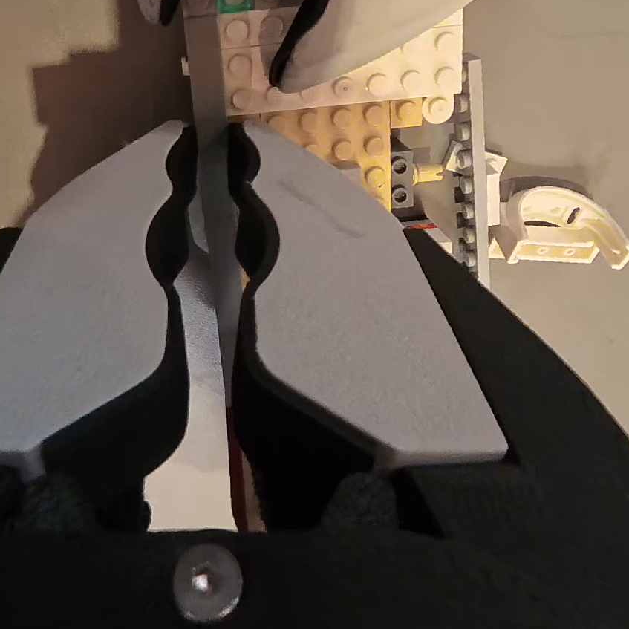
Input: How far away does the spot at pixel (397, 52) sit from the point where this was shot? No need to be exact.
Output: ~13 cm.
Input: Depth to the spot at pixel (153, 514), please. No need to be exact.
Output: ~22 cm.
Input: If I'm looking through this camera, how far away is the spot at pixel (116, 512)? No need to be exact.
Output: ~21 cm.
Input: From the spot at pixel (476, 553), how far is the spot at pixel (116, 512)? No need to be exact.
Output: ~18 cm.
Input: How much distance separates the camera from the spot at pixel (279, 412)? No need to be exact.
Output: ~7 cm.
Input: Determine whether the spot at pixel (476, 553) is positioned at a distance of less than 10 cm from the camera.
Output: Yes.
